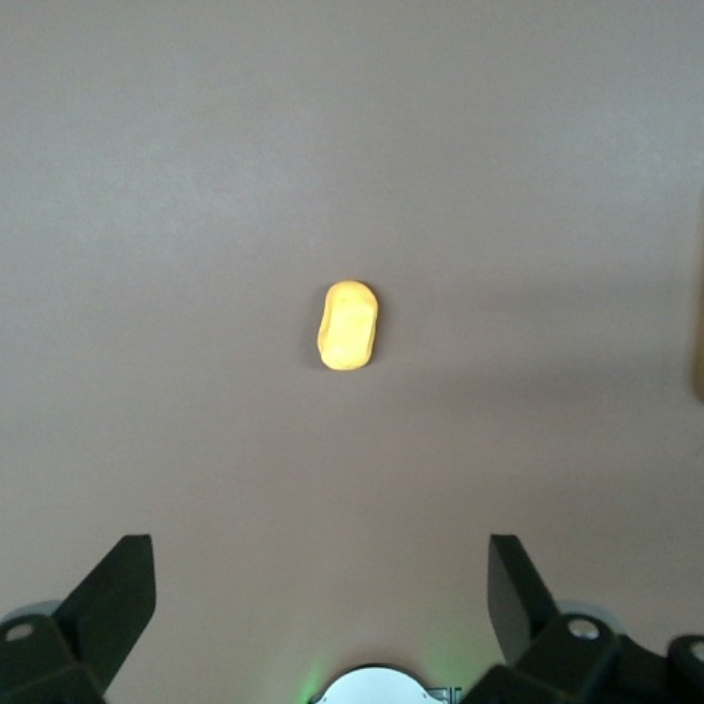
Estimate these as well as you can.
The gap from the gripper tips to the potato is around 427 millimetres.
